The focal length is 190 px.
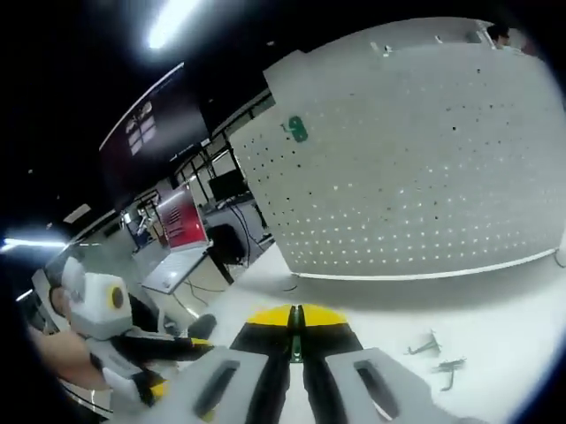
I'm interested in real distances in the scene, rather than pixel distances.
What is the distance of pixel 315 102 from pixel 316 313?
0.271 m

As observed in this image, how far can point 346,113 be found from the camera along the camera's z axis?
0.230 meters

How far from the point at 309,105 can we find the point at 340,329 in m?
0.285

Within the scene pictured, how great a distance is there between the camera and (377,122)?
0.215 metres

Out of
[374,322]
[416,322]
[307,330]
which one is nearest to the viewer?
[307,330]

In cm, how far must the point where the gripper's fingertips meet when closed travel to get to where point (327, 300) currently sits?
25.6

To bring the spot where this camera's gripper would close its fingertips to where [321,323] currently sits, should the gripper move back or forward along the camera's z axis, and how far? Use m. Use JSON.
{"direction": "back", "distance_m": 0.048}

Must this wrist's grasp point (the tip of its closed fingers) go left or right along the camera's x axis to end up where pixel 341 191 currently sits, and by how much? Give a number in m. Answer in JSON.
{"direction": "right", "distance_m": 0.066}

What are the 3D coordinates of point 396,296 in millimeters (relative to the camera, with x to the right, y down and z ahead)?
(185, 144, 280)

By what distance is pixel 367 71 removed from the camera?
1.785 meters

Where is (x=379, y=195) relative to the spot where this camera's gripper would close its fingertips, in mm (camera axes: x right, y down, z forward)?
(120, -88, 138)

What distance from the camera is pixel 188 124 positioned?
0.469 m

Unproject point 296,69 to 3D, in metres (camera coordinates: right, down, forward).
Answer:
(0.036, -2.219, 2.164)

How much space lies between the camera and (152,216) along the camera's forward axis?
11.023ft

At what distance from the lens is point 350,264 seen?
360 millimetres

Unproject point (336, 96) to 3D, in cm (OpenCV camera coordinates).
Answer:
(6.1, -17.3, 22.3)

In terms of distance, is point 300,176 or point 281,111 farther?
point 300,176

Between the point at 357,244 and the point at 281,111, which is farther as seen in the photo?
the point at 357,244

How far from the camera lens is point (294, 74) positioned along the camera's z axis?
2.219 m

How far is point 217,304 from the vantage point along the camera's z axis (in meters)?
0.469

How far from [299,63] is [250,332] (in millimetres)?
3093

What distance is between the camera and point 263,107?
10.929ft

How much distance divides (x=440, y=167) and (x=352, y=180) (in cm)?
14.1

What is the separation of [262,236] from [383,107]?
2.328 m

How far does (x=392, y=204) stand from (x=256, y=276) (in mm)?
439

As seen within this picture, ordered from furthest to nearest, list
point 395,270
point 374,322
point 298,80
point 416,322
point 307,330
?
1. point 298,80
2. point 395,270
3. point 374,322
4. point 416,322
5. point 307,330

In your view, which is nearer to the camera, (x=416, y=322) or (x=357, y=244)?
(x=416, y=322)
